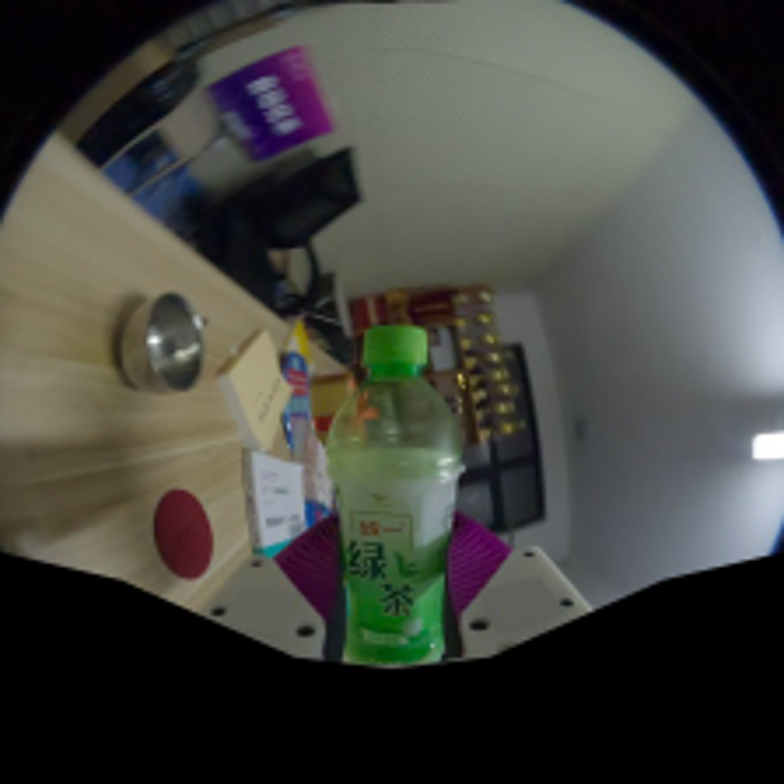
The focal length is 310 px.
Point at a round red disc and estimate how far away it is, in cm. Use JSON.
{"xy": [183, 533], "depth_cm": 21.4}
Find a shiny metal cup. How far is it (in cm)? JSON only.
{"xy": [162, 337], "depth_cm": 20.1}
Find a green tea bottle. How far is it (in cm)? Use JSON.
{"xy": [393, 491], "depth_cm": 9.7}
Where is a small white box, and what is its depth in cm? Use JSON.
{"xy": [278, 484], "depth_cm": 44.8}
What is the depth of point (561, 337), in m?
3.098
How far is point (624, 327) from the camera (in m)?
2.002
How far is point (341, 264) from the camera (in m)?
2.399
